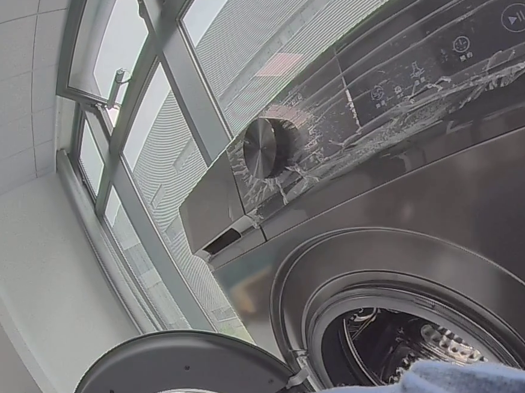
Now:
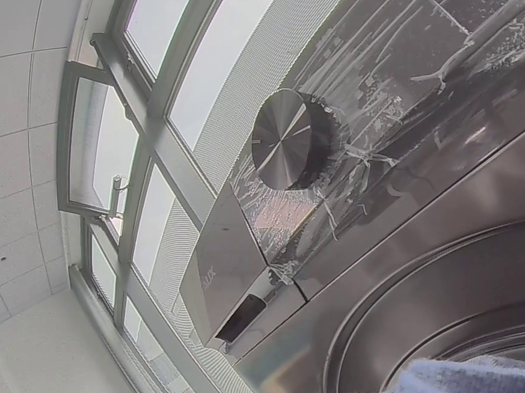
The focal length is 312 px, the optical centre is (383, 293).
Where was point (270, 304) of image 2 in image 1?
[244, 237]
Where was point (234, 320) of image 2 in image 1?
[218, 242]
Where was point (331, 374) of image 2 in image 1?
[276, 289]
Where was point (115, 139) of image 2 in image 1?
[123, 31]
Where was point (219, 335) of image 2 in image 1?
[206, 248]
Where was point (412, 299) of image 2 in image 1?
[324, 254]
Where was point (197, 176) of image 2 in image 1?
[198, 78]
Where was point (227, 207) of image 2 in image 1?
[223, 168]
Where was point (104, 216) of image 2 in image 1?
[101, 104]
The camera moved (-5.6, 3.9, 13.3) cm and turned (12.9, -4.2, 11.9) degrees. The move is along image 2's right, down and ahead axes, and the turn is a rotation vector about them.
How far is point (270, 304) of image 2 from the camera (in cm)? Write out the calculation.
Match in image 1: (244, 237)
Lens distortion: too large to triangulate
Estimated depth ≈ 25.6 cm
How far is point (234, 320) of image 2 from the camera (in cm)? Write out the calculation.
Match in image 1: (218, 242)
Lens distortion: too large to triangulate
Estimated depth ≈ 29.3 cm
